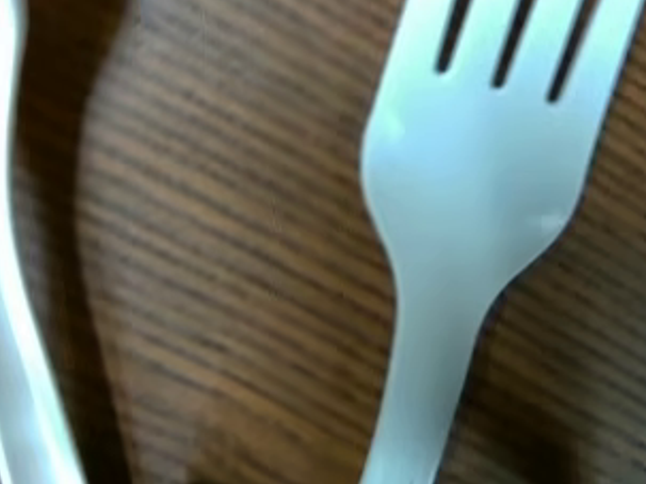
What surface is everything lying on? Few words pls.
brown wood-grain surface
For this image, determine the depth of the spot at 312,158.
approx. 0.090 meters
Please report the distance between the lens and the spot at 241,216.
approx. 0.092 meters
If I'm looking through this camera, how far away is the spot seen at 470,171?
approx. 0.086 meters
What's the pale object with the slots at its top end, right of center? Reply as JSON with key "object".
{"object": "fork"}
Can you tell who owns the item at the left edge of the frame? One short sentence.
No, the photo can't show who owns it.
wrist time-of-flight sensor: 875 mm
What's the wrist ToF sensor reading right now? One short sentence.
The wrist time-of-flight sensor reads 875 mm.
